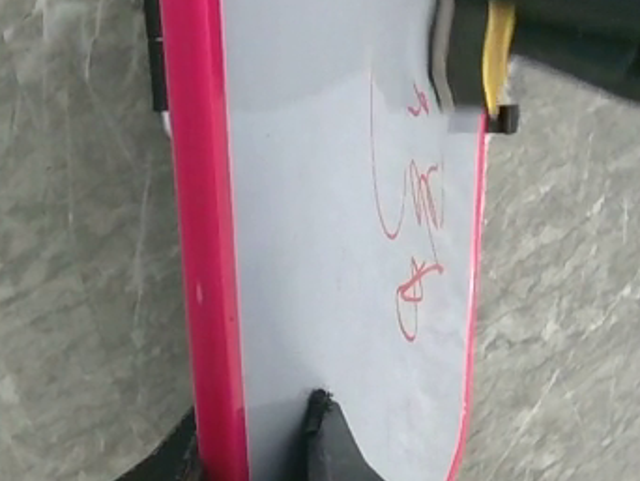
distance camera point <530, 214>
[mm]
409
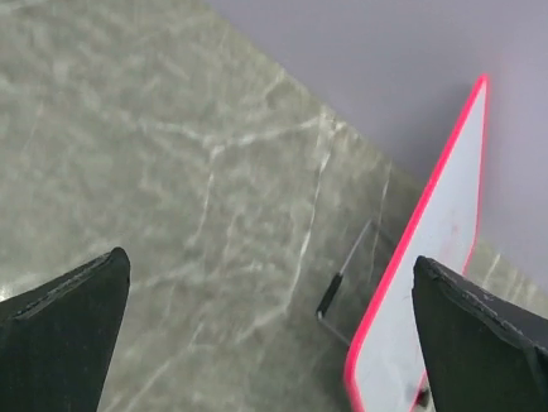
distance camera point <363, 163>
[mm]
644
